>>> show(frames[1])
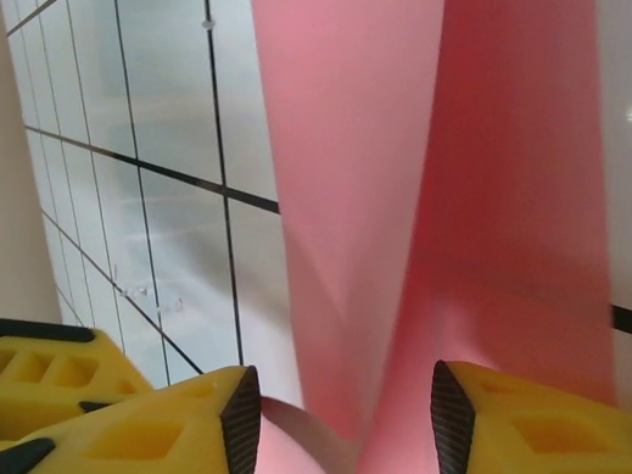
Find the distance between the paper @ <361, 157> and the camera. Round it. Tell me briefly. 12 cm.
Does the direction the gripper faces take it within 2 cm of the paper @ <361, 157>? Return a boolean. false
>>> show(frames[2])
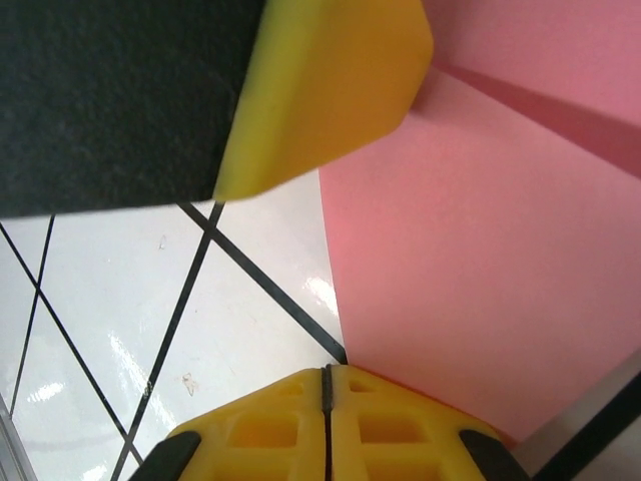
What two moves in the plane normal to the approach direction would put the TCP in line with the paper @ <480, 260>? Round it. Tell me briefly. You'd go 3 cm right and 4 cm up.
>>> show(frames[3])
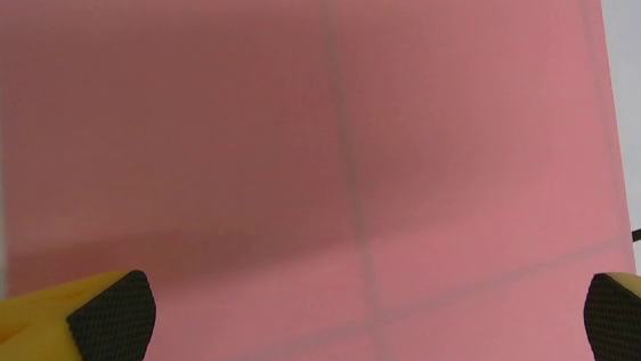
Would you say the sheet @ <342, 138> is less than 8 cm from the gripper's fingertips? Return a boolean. true
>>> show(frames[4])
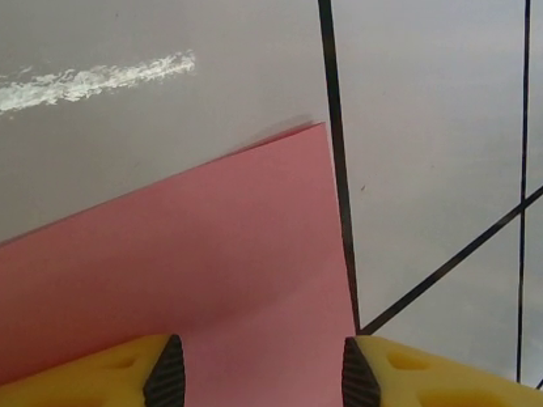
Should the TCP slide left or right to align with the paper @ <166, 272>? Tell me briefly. My answer: left.
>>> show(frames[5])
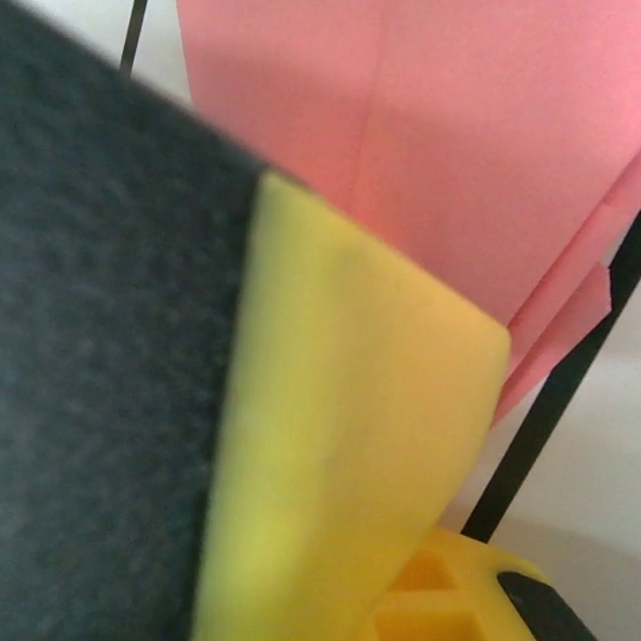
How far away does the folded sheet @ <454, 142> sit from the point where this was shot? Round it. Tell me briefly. I'd estimate 7 cm.
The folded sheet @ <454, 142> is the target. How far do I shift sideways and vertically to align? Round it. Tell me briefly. The move is 2 cm right and 6 cm up.
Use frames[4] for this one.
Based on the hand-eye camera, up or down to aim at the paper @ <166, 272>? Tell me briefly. It's up.
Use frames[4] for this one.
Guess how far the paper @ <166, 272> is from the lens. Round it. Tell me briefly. Estimated at 9 cm.
